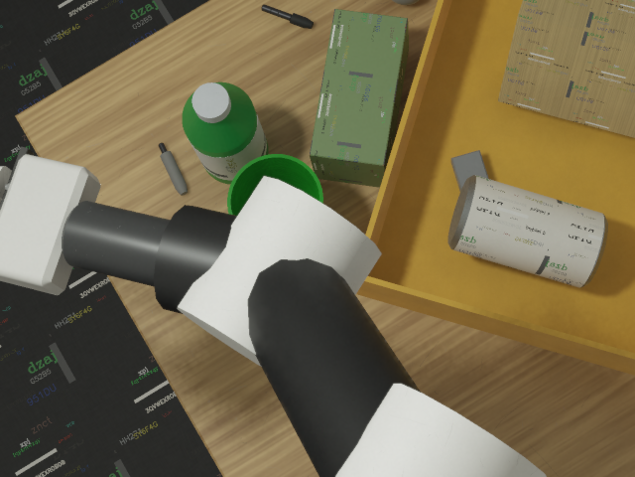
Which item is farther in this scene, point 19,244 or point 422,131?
point 422,131

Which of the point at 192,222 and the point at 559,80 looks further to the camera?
the point at 559,80

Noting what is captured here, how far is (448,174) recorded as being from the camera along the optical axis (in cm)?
125.1

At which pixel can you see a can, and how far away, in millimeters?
(528, 232), 1158 millimeters

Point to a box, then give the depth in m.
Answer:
(359,97), 1.197 m

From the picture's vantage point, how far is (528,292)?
1222mm

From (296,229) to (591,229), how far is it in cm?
40.3

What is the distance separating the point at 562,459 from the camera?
1.191 meters

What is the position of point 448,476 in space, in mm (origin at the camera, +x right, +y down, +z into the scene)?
(61, 111, 654)

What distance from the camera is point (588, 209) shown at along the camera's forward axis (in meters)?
1.187

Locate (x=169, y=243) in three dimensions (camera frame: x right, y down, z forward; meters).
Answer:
(-0.091, 0.003, 0.867)

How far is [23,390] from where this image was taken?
2.076 metres

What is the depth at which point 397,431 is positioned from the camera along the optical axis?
0.670 meters

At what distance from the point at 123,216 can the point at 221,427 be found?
0.367m

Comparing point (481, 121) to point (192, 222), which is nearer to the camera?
point (192, 222)

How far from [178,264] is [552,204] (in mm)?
420

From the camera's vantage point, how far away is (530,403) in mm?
1203

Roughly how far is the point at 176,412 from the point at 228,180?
0.864 meters

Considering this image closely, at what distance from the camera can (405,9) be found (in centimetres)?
129.2
